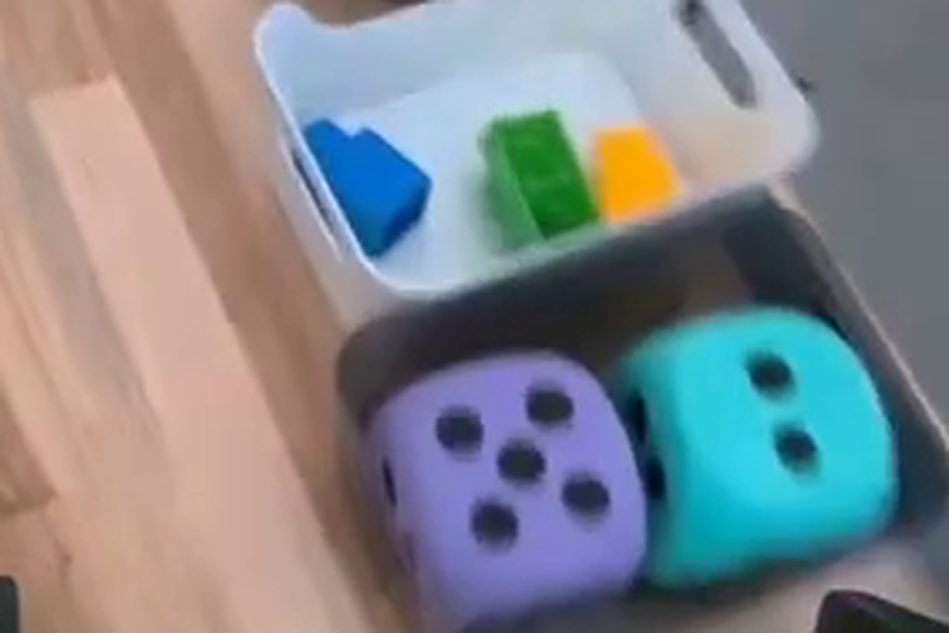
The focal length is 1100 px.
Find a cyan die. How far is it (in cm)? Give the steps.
Pixel: (748, 398)
Edge pixels: (730, 315), (779, 560)
Size in pixels = √((779 - 730)² + (560 - 315)²) = 250 px
True size ≈ 8.7 cm
Depth = focal length · true size / size in pixels = 1100 · 8.7 / 250 = 38.3 cm
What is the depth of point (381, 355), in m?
0.384
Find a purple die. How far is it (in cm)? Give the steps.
Pixel: (496, 439)
Edge pixels: (470, 364), (544, 605)
Size in pixels = √((544 - 470)² + (605 - 364)²) = 252 px
True size ≈ 8.4 cm
Depth = focal length · true size / size in pixels = 1100 · 8.4 / 252 = 36.7 cm
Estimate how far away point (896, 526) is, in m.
0.384
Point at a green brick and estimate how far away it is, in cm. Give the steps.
Pixel: (540, 200)
Edge pixels: (491, 190), (577, 161)
Size in pixels = √((577 - 491)² + (190 - 161)²) = 91 px
True size ≈ 3.7 cm
Depth = focal length · true size / size in pixels = 1100 · 3.7 / 91 = 44.7 cm
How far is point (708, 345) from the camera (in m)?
0.382
